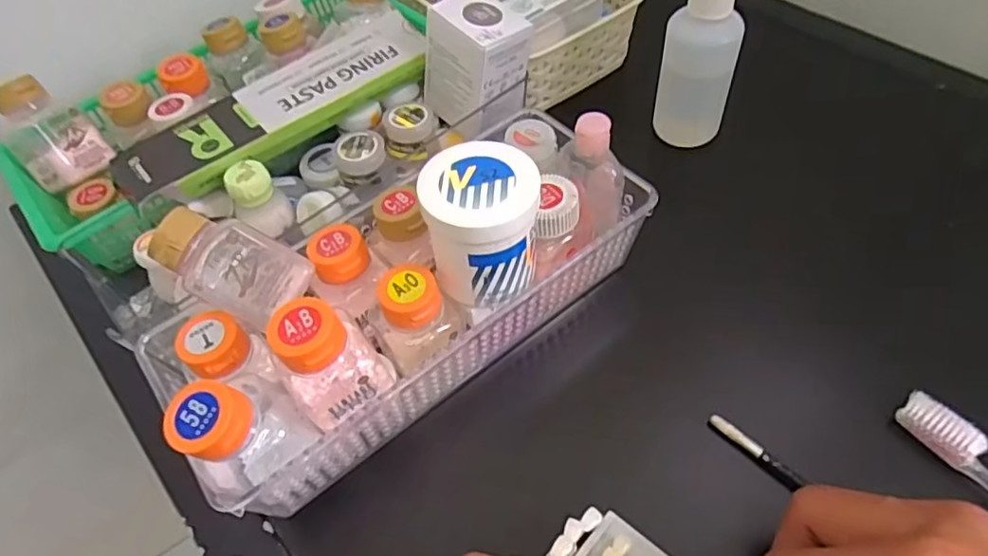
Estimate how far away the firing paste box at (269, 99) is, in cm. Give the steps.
Edges: (122, 193), (422, 36)
True span ≈ 21.8 cm
Span in pixels = sqrt((422 - 122)^2 + (193 - 36)^2) = 339 px
Focal length ≈ 610 px
Depth = focal length * true span / span in pixels = 610 * 21.8 / 339 = 39.2 cm
